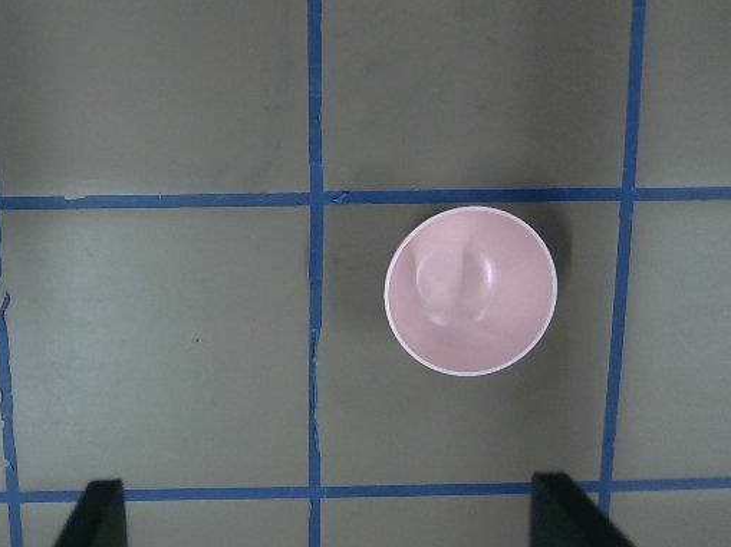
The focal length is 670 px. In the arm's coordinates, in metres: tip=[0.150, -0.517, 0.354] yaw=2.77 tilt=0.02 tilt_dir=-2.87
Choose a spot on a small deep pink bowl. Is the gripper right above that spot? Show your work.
Small deep pink bowl: pixel (470, 292)
Going straight down, the gripper lands at: (285, 284)
Offset right in the picture ≈ 0.142 m
Offset up in the picture ≈ -0.009 m
Picture right, in the arm's axes = (cos(yaw), sin(yaw)) = (cos(2.77), sin(2.77)) = (-0.932, 0.363)
Picture up, in the arm's axes = (-sin(yaw), cos(yaw)) = (-0.363, -0.932)
Move = offset right · picture right + offset up · picture up = 0.142 · (-0.932, 0.363) + (-0.009) · (-0.363, -0.932) = (-0.129, 0.060) m
Goal = tip + move = (0.150, -0.517) + (-0.129, 0.060) = (0.021, -0.457) m
Length of the move = √((-0.129)² + 0.060²) = 0.142 m
Lined up (within 0.02 m)? 0.142 ≥ 0.02, so no
